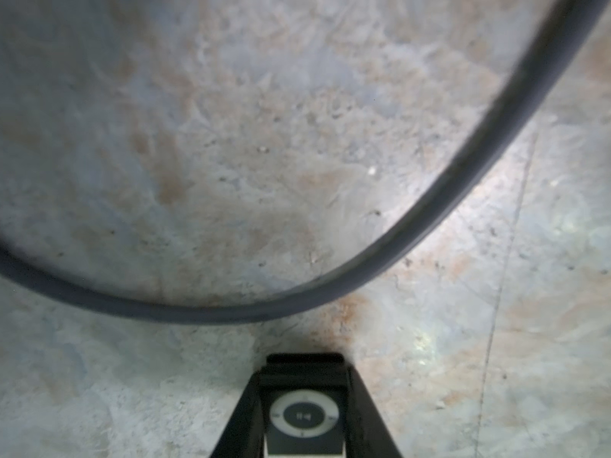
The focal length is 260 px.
Camera-to-spot at pixel (183, 394) range in millimetres?
98 millimetres.

What's the distance to the spot at pixel (566, 242) from the camera position in millimetres?
71 millimetres.

Judging by depth only, is the spot at pixel (153, 442) nearer to the viewer than the spot at pixel (420, 258)? Yes or no?
No.

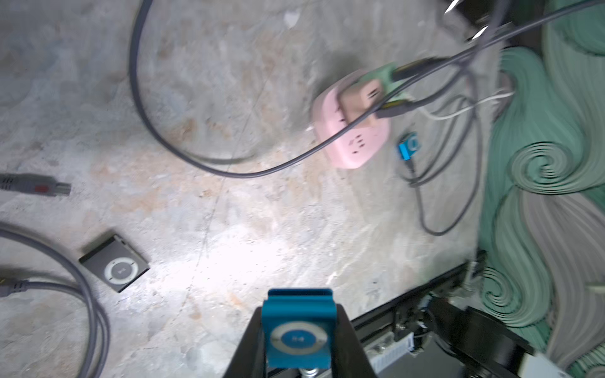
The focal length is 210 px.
Camera-to-spot at pixel (155, 274) range in millimetres?
204 millimetres.

What's the distance to the spot at pixel (362, 92) from the camera position in millimetres?
210 millimetres.

Judging by depth only, is the spot at pixel (270, 142) nearer to the viewer than the spot at pixel (121, 195)? Yes or no?
No.

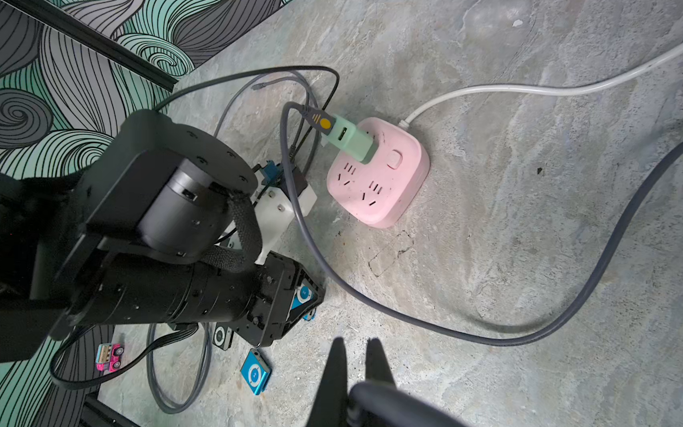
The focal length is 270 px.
Camera-to-spot at pixel (567, 183) range in millimetres?
212 millimetres.

What's the distance to the spot at pixel (589, 293) from the camera position in millimetres?
179 millimetres.

Judging by depth only, is the spot at pixel (118, 228) nearer to the viewer than the spot at pixel (366, 194)? Yes or no?
Yes.

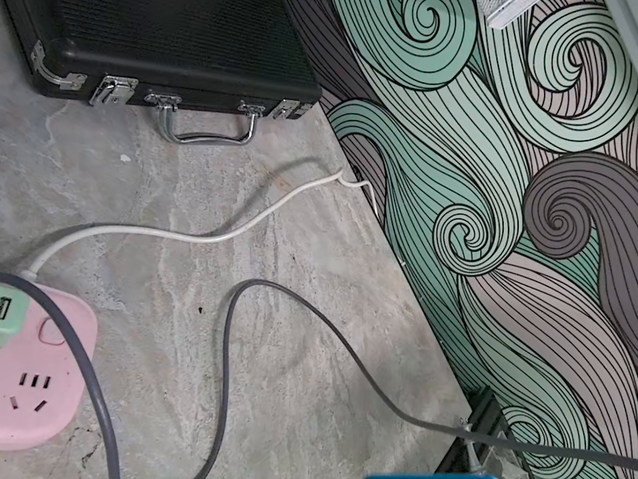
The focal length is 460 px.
Camera-to-spot at pixel (582, 16) range in millimetres?
519 millimetres.

What's the distance to the spot at pixel (285, 368) from the camera position in millimetres?
499 millimetres.

Judging by depth only, is the spot at pixel (138, 429) nearer to the viewer than the spot at pixel (347, 453)? Yes or no?
Yes.

